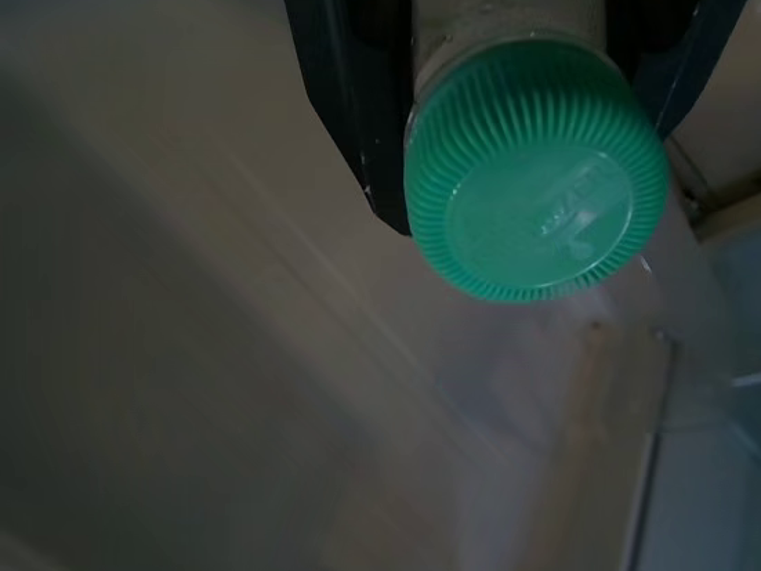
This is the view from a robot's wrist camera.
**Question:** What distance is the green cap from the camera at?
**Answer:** 6.2 centimetres.

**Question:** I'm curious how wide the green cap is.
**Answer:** 3.1 centimetres.

